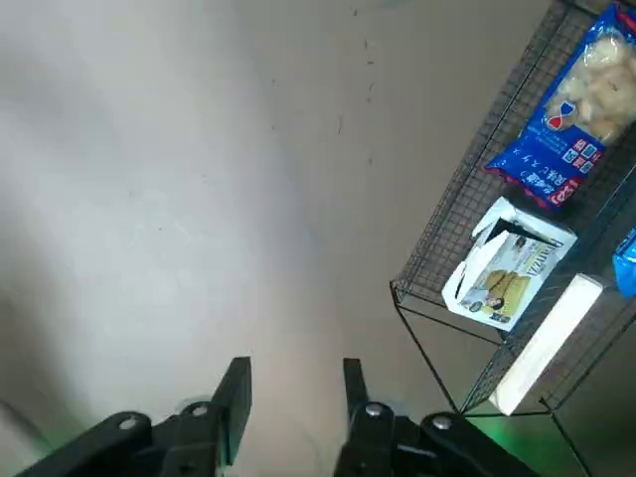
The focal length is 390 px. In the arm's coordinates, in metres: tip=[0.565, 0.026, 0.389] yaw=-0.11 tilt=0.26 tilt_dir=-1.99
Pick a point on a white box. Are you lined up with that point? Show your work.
White box: at (509, 266)
Going straight down, the gripper lands at: (336, 179)
Error right in the picture: about 0.217 m
Error up in the picture: about -0.094 m
Picture right, in the arm's axes = (cos(yaw), sin(yaw)) = (cos(-0.11), sin(-0.11)) = (0.994, -0.110)
Picture up, in the arm's axes = (-sin(yaw), cos(yaw)) = (0.110, 0.994)
Move = error right * picture right + error up * picture up = 0.217 * (0.994, -0.110) + (-0.094) * (0.110, 0.994) = (0.205, -0.117) m
Goal = tip + move = (0.565, 0.026) + (0.205, -0.117) = (0.770, -0.091) m
Length of the move = sqrt(0.205^2 + (-0.117)^2) = 0.236 m
Lined up (within 0.02 m)? 0.236 >= 0.02, so no
